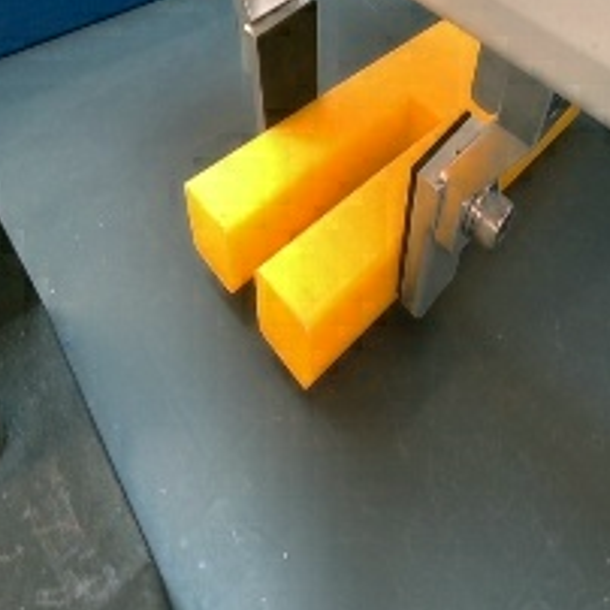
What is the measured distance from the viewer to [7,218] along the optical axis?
168mm

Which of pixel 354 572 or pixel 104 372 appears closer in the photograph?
pixel 354 572

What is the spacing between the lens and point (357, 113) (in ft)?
0.513

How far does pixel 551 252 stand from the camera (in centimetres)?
15.6

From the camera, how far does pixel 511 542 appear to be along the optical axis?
111 mm

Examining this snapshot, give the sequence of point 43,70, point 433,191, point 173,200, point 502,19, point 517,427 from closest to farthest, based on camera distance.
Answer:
point 502,19 < point 433,191 < point 517,427 < point 173,200 < point 43,70

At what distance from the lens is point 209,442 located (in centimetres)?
12.6

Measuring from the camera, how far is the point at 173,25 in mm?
231

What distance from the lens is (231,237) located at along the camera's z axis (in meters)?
0.133

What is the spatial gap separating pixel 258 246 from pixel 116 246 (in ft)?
0.173

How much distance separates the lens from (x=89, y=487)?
0.370ft

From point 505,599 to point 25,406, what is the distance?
0.404 ft

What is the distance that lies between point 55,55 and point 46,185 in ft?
0.232

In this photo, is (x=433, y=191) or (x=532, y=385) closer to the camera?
(x=433, y=191)

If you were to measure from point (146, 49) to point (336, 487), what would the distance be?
180mm

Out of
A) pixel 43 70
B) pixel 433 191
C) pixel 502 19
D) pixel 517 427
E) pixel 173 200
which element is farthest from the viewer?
pixel 43 70

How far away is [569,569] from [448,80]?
0.407ft

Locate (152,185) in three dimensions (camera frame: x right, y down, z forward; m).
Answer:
(-0.055, -0.033, 0.175)

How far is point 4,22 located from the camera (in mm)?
211

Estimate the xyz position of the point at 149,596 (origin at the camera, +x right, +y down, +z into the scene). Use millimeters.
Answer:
(-30, 43, 93)

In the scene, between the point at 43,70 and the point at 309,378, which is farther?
the point at 43,70

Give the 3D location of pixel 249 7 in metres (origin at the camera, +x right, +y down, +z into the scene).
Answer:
(-0.016, -0.063, 0.133)

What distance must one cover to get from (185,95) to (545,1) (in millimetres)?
166
